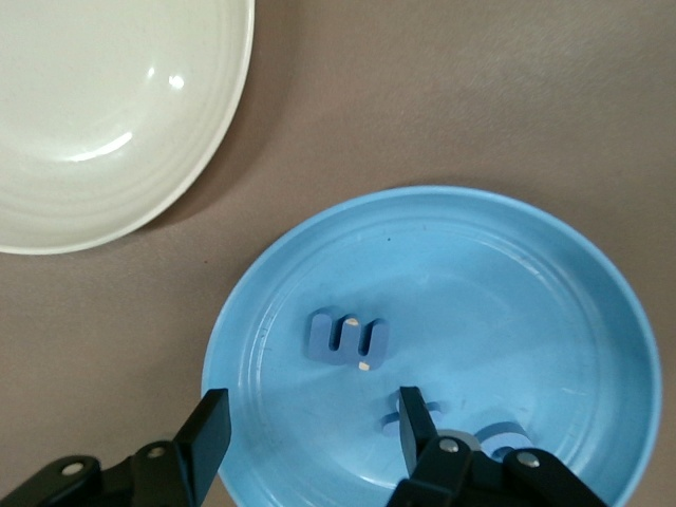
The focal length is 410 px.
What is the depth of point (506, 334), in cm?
19.3
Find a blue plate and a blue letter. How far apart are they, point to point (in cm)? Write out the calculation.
Blue plate: at (527, 285), depth ≈ 18.6 cm
Blue letter: at (348, 338), depth ≈ 19.3 cm
Difference in the image plane ≈ 8.6 cm
Depth difference = 19.3 - 18.6 = 0.7 cm
Straight-line distance = √(difference in the image plane² + depth difference²) = √(8.6² + 0.7²) = 8.6 cm
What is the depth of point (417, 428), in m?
0.122
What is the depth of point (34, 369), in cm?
21.5
